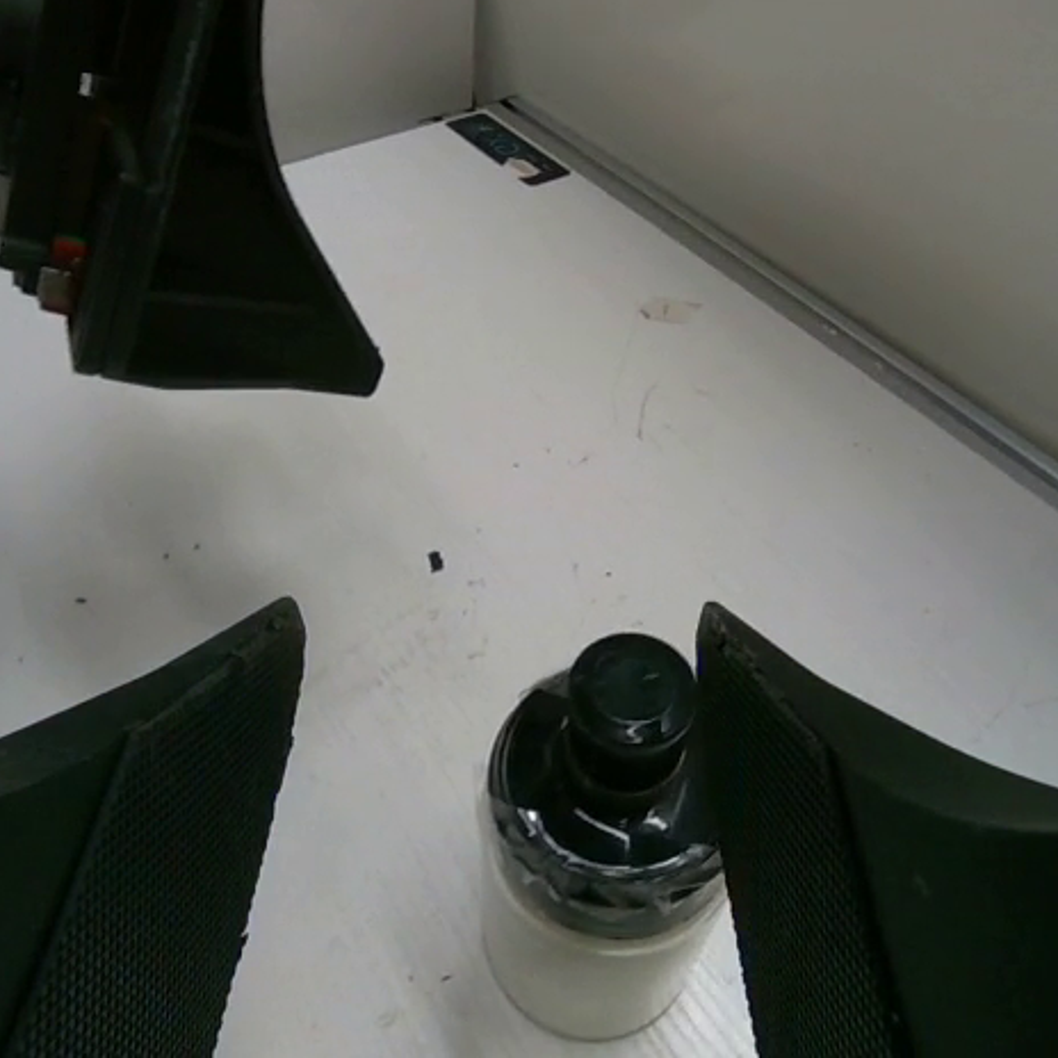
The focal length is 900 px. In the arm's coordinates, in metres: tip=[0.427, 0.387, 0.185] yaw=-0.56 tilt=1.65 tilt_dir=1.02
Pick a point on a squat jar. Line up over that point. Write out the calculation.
Squat jar: at (603, 874)
Where the gripper would land: (498, 792)
Error right in the image ≈ 0.022 m
Error up in the image ≈ -0.018 m
Image right, in the arm's axes = (cos(yaw), sin(yaw)) = (cos(-0.56), sin(-0.56)) = (0.847, -0.531)
Image up, in the arm's axes = (-sin(yaw), cos(yaw)) = (0.531, 0.847)
Move = error right × image right + error up × image up = 0.022 × (0.847, -0.531) + (-0.018) × (0.531, 0.847) = (0.009, -0.027) m
Target = tip + move = (0.427, 0.387) + (0.009, -0.027) = (0.436, 0.360) m
Distance to move = √(0.009² + (-0.027)²) = 0.028 m
Lined up before the move (within 0.02 m)? 0.028 ≥ 0.02, so no
